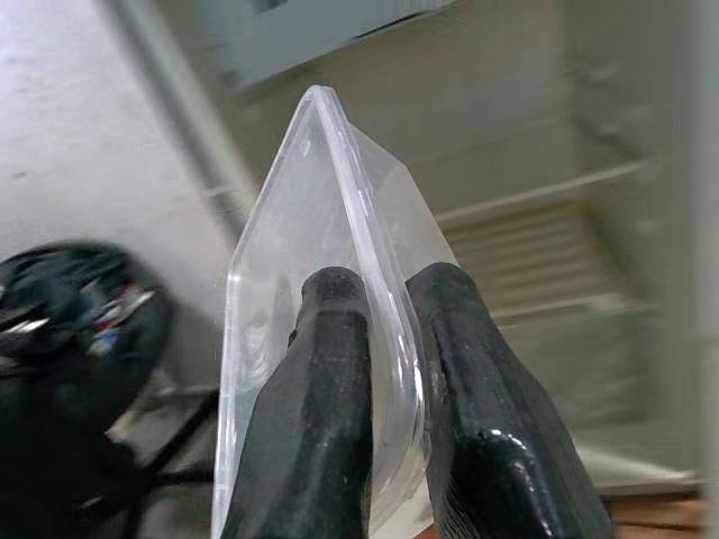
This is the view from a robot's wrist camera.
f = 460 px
Input: How far off is the container @ (301,213) from whoever took this picture?
Output: 0.175m
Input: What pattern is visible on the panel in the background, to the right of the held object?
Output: Parallel horizontal slats or ridges
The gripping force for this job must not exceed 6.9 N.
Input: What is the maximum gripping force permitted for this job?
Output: The maximum permitted gripping force is 6.9 N.
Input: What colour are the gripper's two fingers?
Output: The gripper's two fingers are black.
Input: From this vantage point, how far off is the spot at (87,45)?
Output: 0.834m
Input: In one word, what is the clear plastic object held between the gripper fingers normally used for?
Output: Storage
Input: For this image, determine the depth of the spot at (345,181).
Output: 0.115m
